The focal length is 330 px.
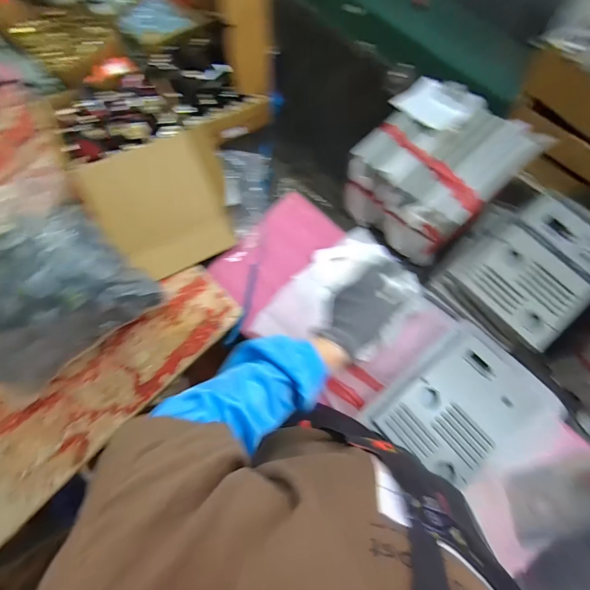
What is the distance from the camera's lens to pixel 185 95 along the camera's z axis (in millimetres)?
710

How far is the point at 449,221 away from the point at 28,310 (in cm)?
63.0

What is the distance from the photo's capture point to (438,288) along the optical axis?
0.600m

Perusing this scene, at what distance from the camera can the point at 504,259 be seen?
0.543m

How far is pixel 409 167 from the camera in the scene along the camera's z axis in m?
0.543

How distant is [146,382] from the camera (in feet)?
1.959

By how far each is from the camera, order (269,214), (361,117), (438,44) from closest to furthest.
(361,117) → (269,214) → (438,44)

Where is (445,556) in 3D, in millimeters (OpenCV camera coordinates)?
(90, 156, 196)

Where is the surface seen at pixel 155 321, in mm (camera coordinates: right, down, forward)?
(-272, 51, 645)

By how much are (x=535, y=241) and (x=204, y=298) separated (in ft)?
1.914

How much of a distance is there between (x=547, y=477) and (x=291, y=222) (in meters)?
0.571

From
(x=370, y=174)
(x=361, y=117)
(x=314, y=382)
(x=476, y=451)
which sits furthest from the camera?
(x=361, y=117)

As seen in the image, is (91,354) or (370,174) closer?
(370,174)

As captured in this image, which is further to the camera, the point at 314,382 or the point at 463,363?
the point at 463,363

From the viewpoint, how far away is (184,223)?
673mm

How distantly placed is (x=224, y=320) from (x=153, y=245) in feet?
0.666

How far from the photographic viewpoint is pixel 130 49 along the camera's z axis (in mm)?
844

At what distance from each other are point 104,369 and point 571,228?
0.847 metres

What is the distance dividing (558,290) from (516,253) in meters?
0.082

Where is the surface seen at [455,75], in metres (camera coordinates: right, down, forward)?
(0.355, -0.484, 0.728)

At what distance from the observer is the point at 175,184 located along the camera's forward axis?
677 millimetres

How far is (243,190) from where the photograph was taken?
67.1 cm

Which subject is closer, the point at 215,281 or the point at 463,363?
the point at 463,363
